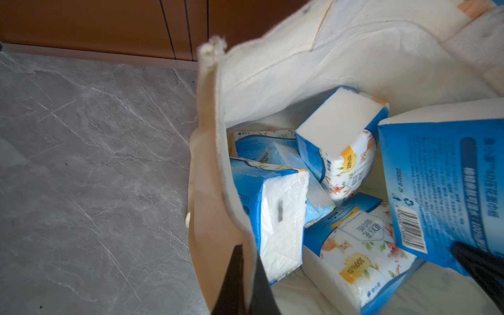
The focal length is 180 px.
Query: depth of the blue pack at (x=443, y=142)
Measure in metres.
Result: about 0.139 metres
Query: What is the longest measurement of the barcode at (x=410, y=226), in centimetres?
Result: about 4.5 centimetres
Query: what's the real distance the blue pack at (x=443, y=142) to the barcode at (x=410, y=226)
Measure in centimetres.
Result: about 9.2 centimetres
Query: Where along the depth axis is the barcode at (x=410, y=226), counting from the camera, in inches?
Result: about 7.2 inches
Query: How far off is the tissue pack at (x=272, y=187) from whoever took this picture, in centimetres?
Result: about 14.3 centimetres
